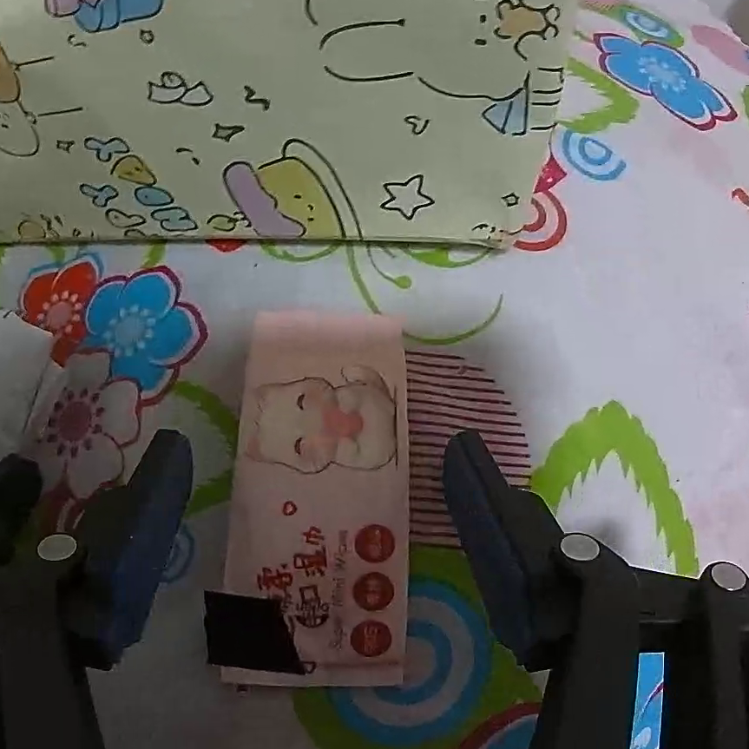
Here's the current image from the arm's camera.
What does the pink wet-wipe pack at (x=321, y=495) measure across? Write numbers in words.

forty-two millimetres

